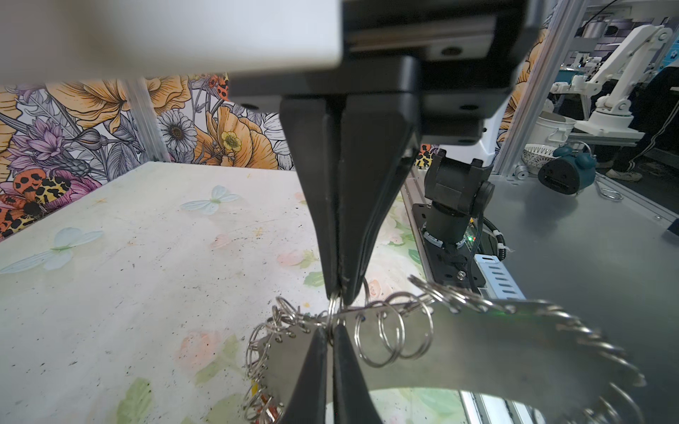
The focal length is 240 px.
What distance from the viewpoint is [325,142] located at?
0.269 ft

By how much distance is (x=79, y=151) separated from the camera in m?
0.55

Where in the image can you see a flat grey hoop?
(477,341)

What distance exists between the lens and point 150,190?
548 mm

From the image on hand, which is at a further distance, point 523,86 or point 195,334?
point 523,86

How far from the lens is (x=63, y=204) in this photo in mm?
523

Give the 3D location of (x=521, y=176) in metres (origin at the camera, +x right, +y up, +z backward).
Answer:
(0.505, 0.068, -0.631)

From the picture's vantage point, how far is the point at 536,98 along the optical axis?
565 mm

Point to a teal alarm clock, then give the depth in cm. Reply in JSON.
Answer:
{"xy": [566, 172], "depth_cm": 54.4}

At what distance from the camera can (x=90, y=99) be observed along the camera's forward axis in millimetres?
562

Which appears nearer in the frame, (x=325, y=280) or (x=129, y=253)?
(x=325, y=280)

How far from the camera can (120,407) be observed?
224 millimetres

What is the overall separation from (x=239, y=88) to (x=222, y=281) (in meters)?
0.32

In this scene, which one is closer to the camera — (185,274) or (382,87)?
(382,87)

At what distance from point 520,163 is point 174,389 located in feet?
2.75

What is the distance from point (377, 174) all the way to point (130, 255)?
18.33 inches

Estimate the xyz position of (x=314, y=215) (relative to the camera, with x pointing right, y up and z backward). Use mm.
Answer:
(-6, -4, -93)

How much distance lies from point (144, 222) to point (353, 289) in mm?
509

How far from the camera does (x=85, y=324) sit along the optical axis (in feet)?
0.95
